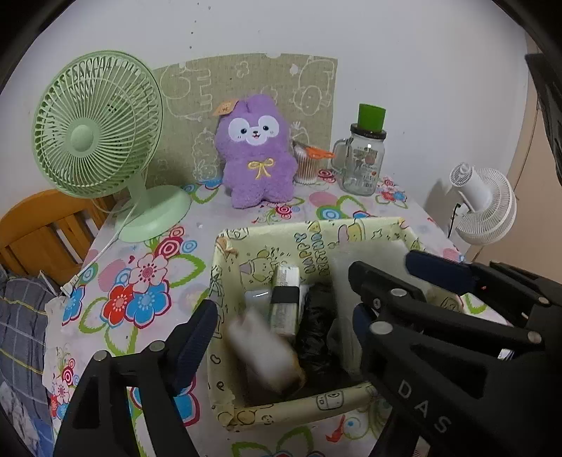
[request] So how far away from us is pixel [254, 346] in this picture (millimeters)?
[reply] 132 millimeters
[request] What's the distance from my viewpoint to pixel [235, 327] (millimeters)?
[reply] 141 millimeters
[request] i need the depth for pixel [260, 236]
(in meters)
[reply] 0.190 meters
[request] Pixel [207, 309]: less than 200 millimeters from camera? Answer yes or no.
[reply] yes
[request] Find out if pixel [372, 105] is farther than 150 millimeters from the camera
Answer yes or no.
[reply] yes
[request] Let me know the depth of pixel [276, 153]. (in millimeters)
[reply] 348 millimeters
